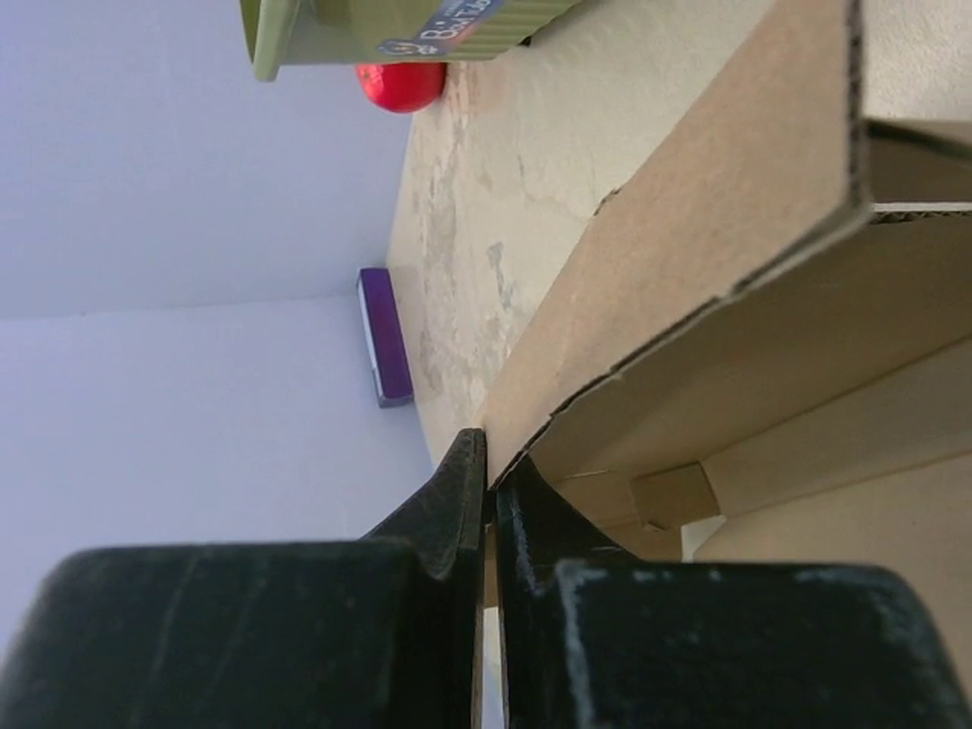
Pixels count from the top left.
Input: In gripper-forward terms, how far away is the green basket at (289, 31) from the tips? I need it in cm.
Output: Around 19.4 cm.
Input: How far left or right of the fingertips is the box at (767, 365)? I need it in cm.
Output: Right by 7.5 cm.
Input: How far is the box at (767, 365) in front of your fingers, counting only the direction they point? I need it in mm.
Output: Around 25 mm.
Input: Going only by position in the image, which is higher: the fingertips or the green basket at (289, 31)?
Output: The green basket at (289, 31).
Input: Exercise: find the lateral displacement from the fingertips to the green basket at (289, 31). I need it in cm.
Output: Left by 8.9 cm.
